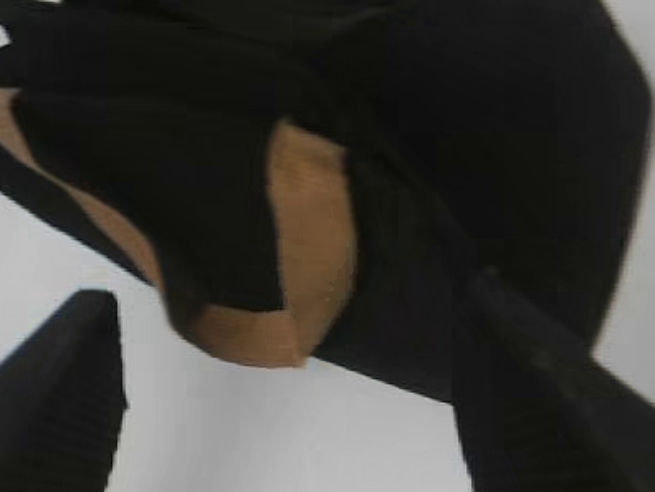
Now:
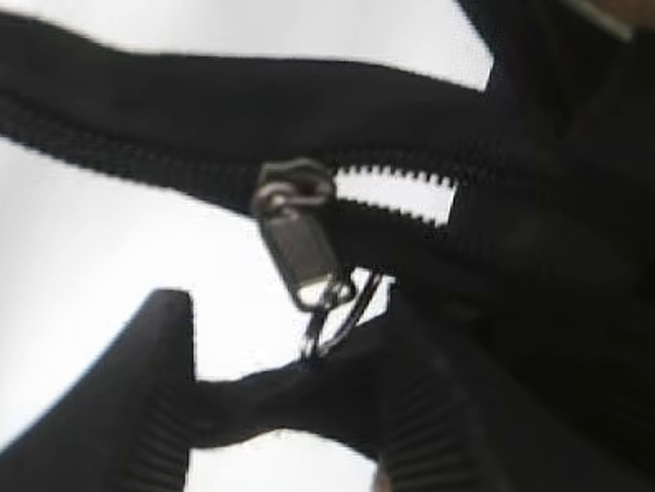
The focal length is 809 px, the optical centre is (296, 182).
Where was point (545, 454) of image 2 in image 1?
on the gripper
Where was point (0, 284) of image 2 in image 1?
out of view
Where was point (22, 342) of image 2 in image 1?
out of view
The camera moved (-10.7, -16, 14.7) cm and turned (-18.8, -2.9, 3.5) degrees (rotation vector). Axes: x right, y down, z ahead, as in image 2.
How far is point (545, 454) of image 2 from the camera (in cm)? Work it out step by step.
Same point in image 1: it moves with the camera, so can't triangulate
Estimated depth ≈ 7.6 cm
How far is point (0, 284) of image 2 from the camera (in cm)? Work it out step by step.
Same point in image 1: out of view, so can't triangulate
Estimated depth ≈ 39.8 cm
